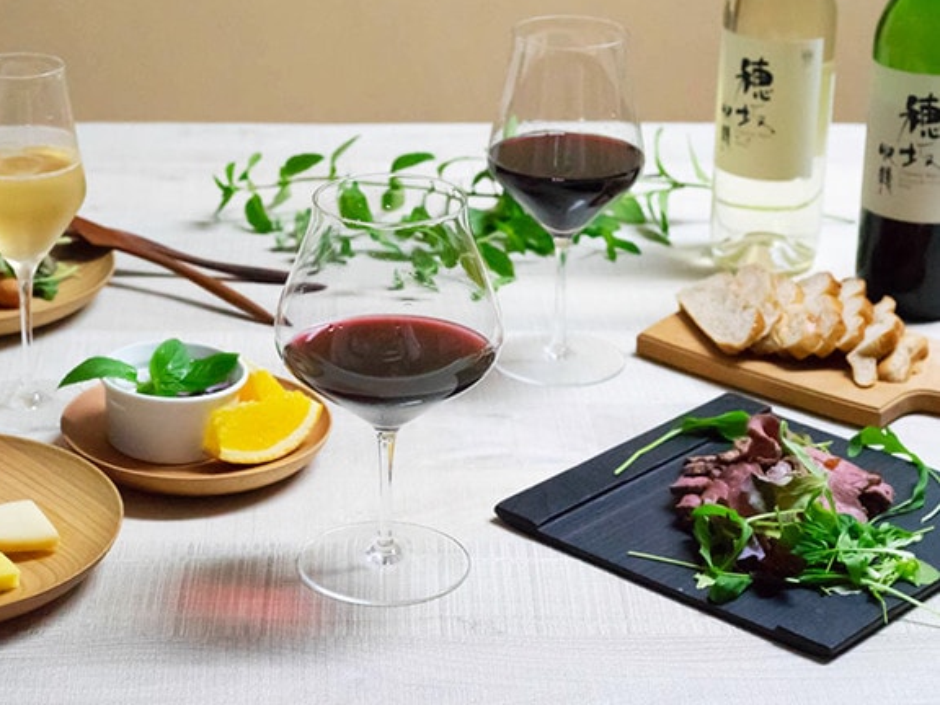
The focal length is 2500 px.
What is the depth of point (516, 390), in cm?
152.4
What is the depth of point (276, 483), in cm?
141.1
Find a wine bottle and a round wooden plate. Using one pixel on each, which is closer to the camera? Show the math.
Wine bottle: pixel (775, 75), depth ≈ 162.2 cm
Round wooden plate: pixel (177, 474), depth ≈ 138.4 cm
Compare the depths: 138.4 < 162.2
Closer to the camera: round wooden plate
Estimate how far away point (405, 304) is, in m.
1.269
